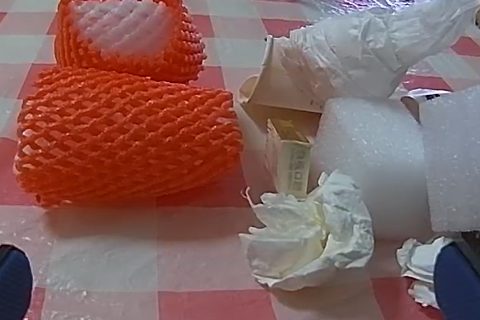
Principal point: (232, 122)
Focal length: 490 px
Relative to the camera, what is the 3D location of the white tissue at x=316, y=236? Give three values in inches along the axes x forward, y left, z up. (8.7, -1.5, -2.3)
